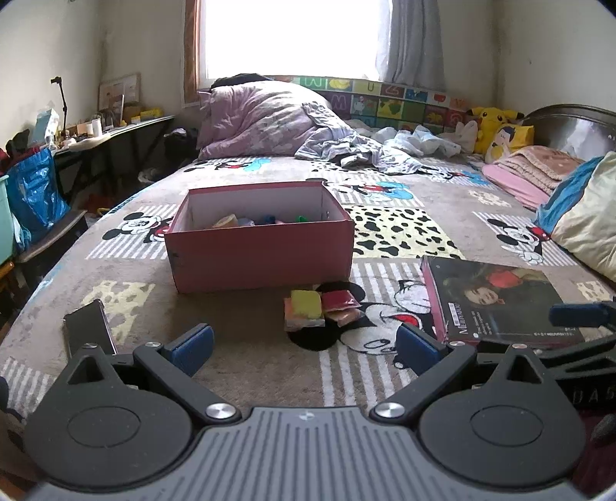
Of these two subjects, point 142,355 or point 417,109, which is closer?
point 142,355

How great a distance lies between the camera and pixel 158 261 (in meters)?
0.502

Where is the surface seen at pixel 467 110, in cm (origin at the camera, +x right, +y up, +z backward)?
(115.6, 104.2, -162.4)

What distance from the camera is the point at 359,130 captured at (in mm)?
1603

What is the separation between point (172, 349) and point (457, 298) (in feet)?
1.302

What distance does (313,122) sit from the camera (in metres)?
1.311

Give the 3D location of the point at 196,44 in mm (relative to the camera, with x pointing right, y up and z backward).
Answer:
(-727, 1419, -1446)

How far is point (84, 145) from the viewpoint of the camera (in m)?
0.883

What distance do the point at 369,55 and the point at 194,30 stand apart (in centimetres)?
117.9

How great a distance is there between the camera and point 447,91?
62.49 inches

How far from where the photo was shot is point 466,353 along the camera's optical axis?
3.27 inches

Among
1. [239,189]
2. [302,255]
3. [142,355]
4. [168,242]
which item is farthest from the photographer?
[239,189]

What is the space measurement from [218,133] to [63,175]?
42.94 inches

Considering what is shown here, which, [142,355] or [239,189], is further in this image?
[239,189]

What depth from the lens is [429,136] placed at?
1.415m

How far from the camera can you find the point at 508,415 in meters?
0.048

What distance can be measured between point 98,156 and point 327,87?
5.578 ft

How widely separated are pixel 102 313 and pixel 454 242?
2.290ft

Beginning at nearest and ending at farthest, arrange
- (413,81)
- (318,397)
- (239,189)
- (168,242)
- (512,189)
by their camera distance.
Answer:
(318,397) → (168,242) → (239,189) → (512,189) → (413,81)

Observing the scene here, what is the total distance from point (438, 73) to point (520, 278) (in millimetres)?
1766

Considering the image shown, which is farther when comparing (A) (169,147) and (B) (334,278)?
(A) (169,147)

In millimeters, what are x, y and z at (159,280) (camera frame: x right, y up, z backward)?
(-250, -41, -448)

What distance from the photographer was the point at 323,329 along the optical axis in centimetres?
37.4
